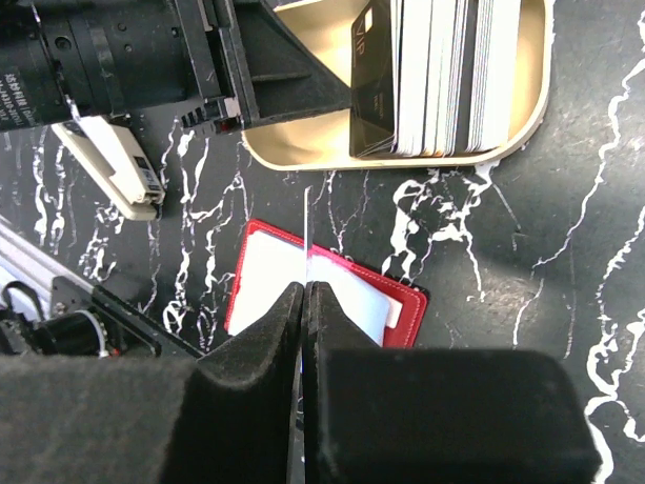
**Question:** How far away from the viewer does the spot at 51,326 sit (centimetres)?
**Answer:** 42.2

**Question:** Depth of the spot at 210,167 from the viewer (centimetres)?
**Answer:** 36.3

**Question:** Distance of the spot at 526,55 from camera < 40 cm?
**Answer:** Yes.

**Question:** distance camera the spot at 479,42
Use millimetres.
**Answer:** 192

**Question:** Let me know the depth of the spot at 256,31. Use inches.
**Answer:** 8.8

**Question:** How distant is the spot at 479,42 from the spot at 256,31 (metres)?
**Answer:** 0.116

